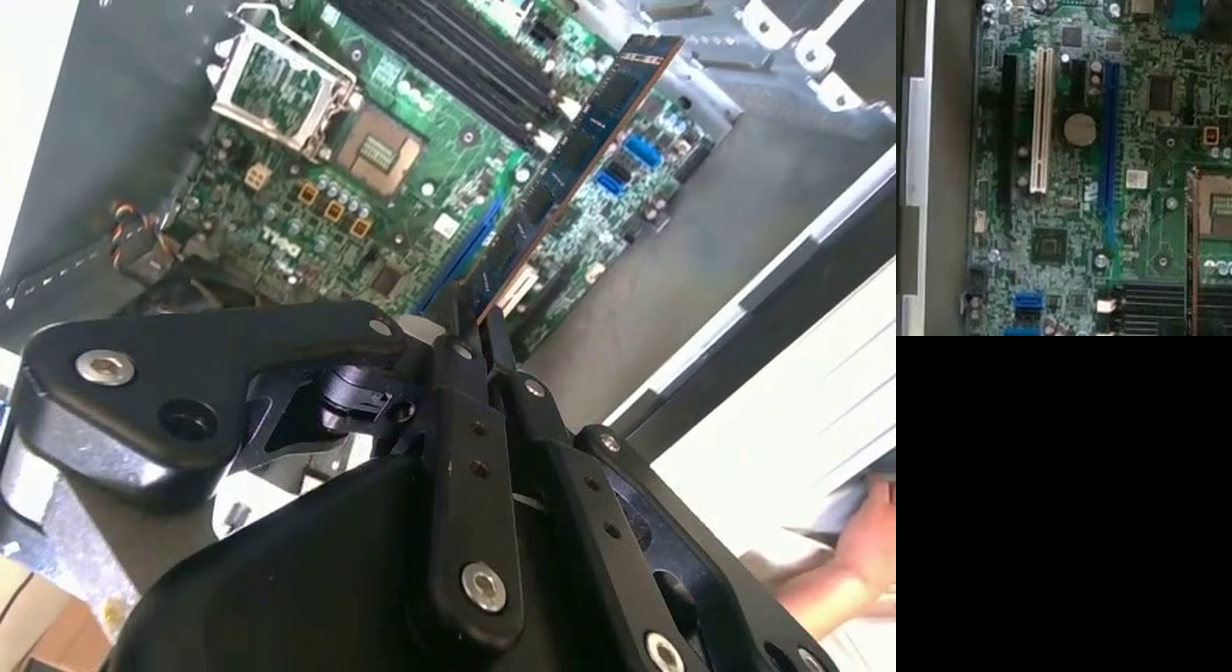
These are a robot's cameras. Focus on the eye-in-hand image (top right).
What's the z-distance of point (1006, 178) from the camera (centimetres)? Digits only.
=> 35.7
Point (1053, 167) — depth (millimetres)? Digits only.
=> 358
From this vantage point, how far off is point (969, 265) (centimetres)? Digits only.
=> 36.0
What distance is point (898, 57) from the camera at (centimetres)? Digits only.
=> 20.5
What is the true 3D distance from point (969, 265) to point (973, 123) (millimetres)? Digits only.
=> 87
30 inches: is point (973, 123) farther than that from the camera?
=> no
